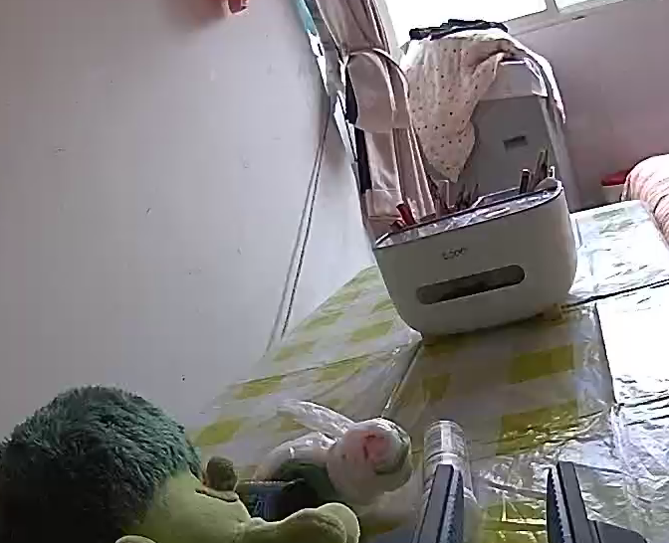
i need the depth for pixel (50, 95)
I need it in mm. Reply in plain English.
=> Relative to the camera, pixel (50, 95) sits at a depth of 871 millimeters.
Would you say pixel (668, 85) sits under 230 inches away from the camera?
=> yes
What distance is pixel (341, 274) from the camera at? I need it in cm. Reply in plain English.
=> From the viewpoint of this photo, pixel (341, 274) is 163.6 centimeters away.
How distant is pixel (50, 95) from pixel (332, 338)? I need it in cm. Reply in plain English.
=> Going straight from pixel (332, 338) to pixel (50, 95) covers 59.0 centimeters.
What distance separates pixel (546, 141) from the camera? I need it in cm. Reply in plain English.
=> The z-distance from the camera to pixel (546, 141) is 210.9 centimeters.
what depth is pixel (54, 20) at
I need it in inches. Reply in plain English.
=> The camera is separated from pixel (54, 20) by 34.9 inches.
